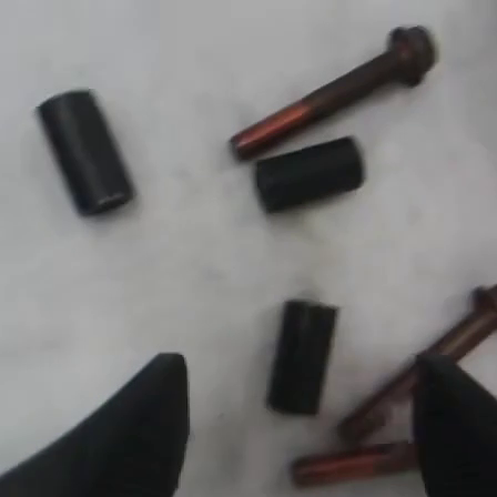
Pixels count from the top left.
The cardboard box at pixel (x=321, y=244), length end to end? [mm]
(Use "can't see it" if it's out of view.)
can't see it
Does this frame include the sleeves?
Yes
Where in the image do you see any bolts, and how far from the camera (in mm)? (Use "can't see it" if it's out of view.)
(x=328, y=94), 179 millimetres
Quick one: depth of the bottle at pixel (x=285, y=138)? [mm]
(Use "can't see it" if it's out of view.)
can't see it
